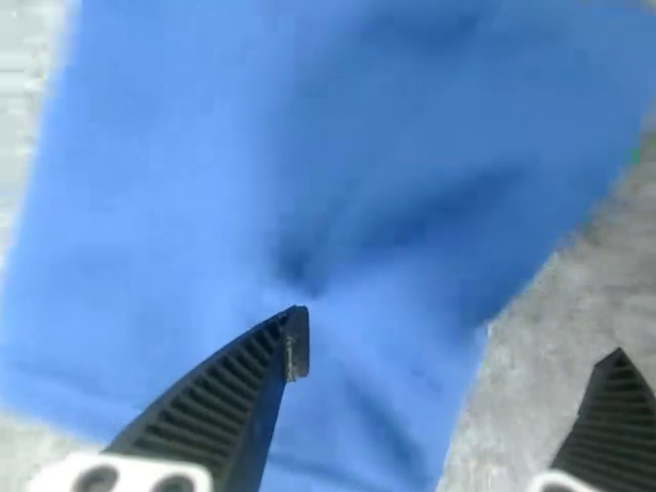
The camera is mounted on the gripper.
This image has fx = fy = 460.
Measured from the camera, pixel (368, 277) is 6 inches away.
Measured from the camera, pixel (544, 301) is 5 inches away.
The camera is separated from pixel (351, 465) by 6 inches.
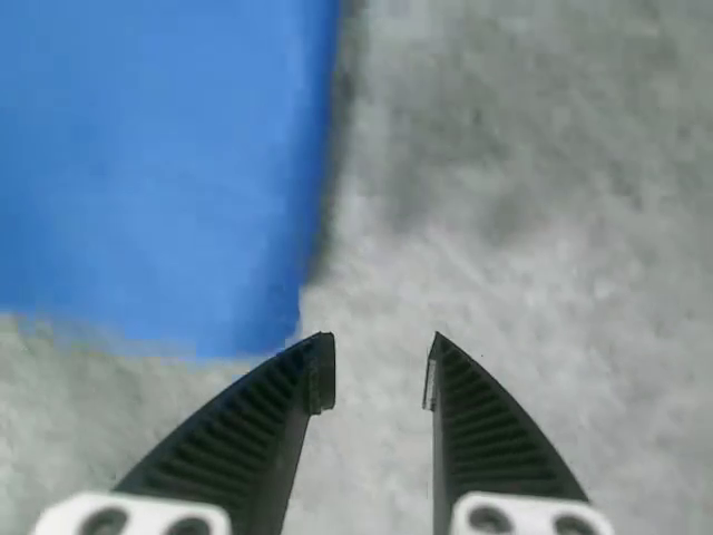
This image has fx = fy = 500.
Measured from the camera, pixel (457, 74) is 5 inches away.
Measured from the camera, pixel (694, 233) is 6 inches away.
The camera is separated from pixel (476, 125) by 5 inches.
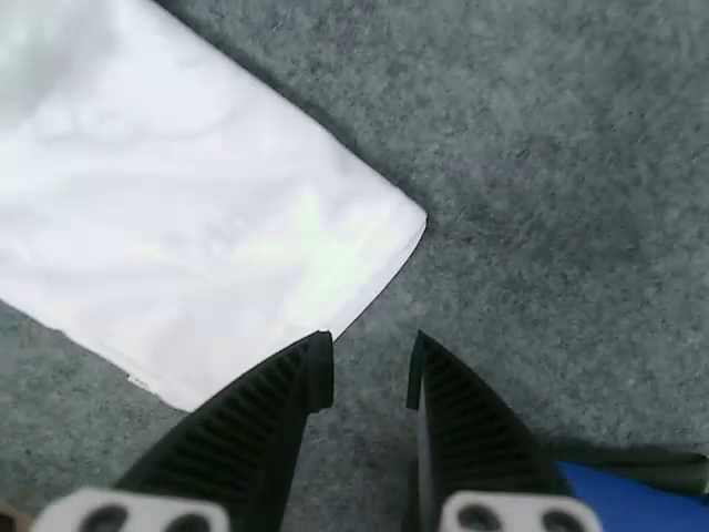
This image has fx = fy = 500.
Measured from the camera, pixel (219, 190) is 9 inches away.
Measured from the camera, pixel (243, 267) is 9 inches away.
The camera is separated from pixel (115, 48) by 8 inches.
